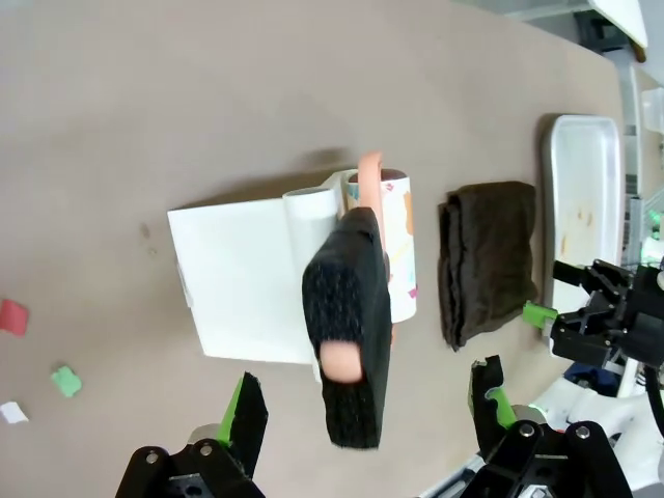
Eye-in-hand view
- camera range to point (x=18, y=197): 0.169 meters.
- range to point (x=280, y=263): 0.205 meters.
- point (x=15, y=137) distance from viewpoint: 0.160 meters.
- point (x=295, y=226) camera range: 0.181 meters.
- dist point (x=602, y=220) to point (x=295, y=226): 0.672 meters.
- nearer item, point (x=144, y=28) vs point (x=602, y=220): Point (x=144, y=28).
